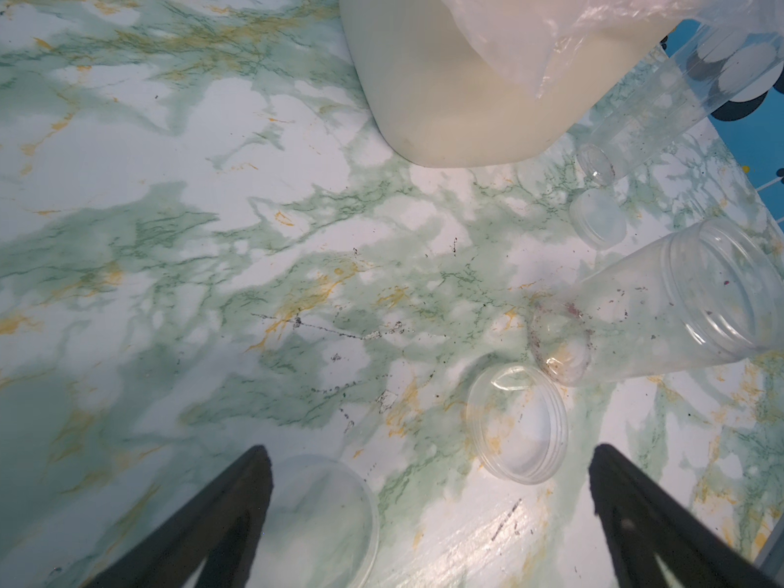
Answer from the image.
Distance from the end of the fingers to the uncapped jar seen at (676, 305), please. Around 0.138 m.
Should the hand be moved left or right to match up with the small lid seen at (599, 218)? Right.
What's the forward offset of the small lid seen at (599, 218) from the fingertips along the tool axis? Around 0.240 m.
